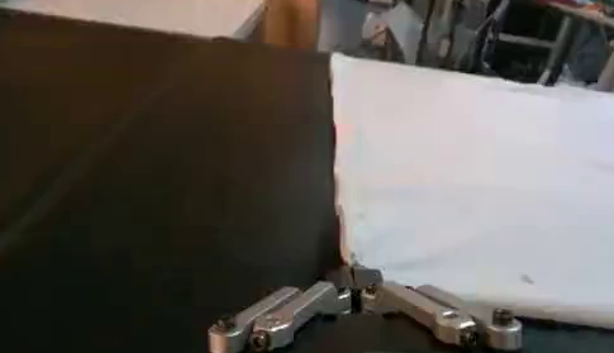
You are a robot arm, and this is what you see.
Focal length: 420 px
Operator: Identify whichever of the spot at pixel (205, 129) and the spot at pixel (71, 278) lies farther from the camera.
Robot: the spot at pixel (205, 129)
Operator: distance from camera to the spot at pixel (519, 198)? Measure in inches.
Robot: ~13 inches
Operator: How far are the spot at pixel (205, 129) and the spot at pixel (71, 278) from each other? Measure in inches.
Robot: ~7 inches
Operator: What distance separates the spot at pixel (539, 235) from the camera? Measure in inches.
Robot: ~12 inches
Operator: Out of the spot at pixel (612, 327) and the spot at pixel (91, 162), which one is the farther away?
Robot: the spot at pixel (91, 162)
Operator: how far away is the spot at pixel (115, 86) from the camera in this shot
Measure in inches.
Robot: ~18 inches
